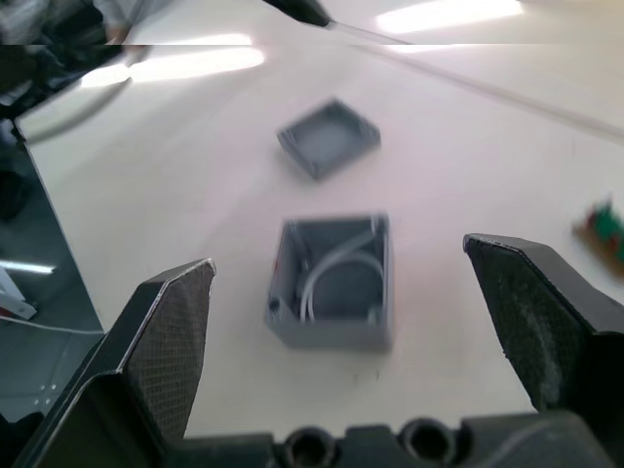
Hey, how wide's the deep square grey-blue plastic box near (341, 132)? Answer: In reality, the deep square grey-blue plastic box near (341, 132) is 7.9 cm wide.
